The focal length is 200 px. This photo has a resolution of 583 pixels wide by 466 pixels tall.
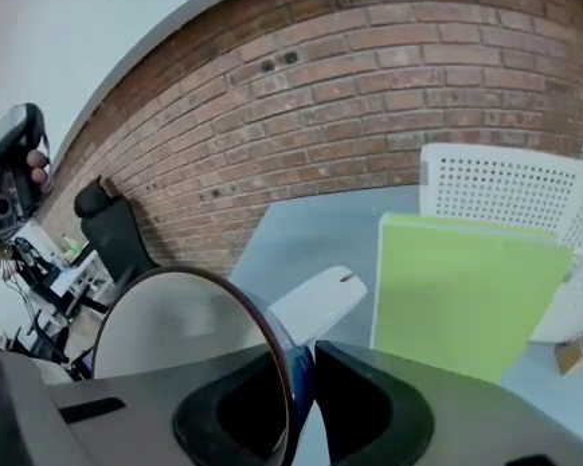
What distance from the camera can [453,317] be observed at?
0.462ft

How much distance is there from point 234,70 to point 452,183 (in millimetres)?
656

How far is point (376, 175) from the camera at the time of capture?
626 millimetres

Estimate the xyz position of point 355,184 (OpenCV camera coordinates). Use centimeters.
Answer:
(21.8, -16.8, 66.9)

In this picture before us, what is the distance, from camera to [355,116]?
53.0 cm

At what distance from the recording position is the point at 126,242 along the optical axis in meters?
1.031

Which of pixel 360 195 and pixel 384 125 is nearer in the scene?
pixel 384 125

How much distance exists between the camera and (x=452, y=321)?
0.468ft

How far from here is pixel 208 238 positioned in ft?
3.497

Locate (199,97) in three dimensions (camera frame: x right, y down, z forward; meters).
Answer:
(-0.317, -0.459, 0.595)

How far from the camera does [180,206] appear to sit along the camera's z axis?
0.957 metres

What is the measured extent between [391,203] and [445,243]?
19.05 inches

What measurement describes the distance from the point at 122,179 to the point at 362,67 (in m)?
1.225

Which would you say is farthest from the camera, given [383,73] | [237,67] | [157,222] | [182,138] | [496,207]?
[157,222]

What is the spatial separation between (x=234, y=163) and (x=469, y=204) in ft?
2.403

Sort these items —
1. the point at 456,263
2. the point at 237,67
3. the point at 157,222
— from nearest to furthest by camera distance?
the point at 456,263
the point at 237,67
the point at 157,222

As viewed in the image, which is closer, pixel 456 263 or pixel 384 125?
pixel 456 263

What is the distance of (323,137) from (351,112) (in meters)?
0.115

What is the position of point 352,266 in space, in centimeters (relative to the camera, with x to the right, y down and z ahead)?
(13.7, 7.5, 43.7)

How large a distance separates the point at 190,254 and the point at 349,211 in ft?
3.446

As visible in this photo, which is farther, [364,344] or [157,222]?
[157,222]

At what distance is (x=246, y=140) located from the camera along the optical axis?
0.665 m

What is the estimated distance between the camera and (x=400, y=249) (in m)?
0.151
